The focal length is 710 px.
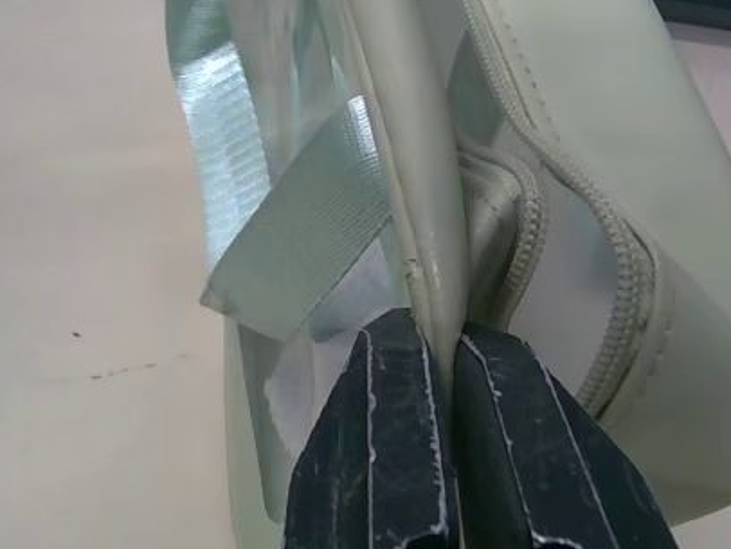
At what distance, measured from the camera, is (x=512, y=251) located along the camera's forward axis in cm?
9.6

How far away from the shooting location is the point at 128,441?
220mm

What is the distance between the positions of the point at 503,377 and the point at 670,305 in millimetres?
30

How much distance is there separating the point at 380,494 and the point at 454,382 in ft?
0.076

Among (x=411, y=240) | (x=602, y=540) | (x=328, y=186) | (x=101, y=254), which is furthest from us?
(x=101, y=254)

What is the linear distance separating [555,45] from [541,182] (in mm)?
29

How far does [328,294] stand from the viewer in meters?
0.125

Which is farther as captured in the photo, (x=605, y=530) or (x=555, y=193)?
(x=555, y=193)

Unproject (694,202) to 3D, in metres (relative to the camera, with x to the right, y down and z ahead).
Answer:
(0.048, -0.011, 0.103)

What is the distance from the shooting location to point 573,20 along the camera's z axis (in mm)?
117

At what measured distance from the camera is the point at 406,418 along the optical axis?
0.228 feet

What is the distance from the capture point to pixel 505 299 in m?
0.095

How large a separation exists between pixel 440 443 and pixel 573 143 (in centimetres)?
5.5

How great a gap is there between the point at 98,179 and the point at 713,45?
1.240ft

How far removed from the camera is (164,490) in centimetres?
21.5

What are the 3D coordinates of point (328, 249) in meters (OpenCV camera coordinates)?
(-0.006, -0.004, 0.120)

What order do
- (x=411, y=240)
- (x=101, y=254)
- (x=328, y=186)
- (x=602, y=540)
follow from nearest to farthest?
(x=602, y=540) < (x=411, y=240) < (x=328, y=186) < (x=101, y=254)

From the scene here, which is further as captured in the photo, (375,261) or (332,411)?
(375,261)

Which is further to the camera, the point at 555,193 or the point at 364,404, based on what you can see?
the point at 555,193

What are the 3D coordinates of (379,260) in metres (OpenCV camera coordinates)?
(0.002, -0.002, 0.114)

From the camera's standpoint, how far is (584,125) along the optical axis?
0.348 ft

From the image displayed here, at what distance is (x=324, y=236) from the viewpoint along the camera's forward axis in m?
0.119

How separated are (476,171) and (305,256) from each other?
4.1cm
